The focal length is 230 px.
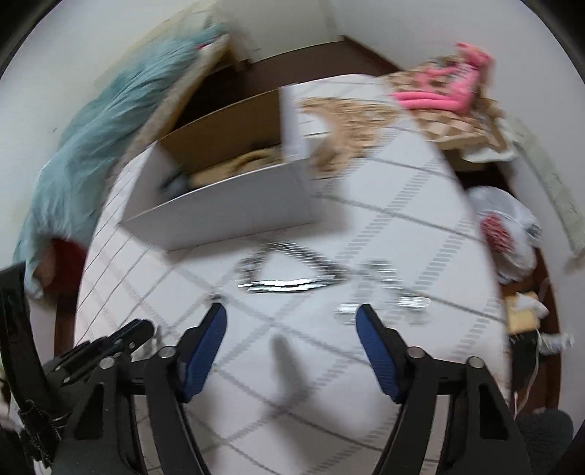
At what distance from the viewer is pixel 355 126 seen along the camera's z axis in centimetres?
22.6

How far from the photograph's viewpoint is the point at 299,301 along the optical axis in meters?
0.16

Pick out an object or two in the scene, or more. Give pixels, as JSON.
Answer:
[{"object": "blurred chunky silver chain", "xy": [288, 266]}]

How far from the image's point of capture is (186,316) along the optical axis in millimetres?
187

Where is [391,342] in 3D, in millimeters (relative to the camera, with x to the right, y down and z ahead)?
(39, 37, 77)

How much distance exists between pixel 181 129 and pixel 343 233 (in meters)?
0.21

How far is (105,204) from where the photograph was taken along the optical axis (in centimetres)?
36.1

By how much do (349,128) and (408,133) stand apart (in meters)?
0.07

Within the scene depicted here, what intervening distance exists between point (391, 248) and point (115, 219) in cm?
42.2

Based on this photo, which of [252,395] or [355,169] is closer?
[252,395]

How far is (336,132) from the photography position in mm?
230

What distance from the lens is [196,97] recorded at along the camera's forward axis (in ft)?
5.33

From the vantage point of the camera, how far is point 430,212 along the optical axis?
0.526 ft

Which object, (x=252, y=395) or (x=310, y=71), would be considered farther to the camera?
(x=310, y=71)

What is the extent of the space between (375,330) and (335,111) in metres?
0.27

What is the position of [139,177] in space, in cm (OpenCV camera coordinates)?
(-16.5, -7.7, 19.8)

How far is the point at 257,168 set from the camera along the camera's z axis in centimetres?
23.5

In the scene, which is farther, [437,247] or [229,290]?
[229,290]
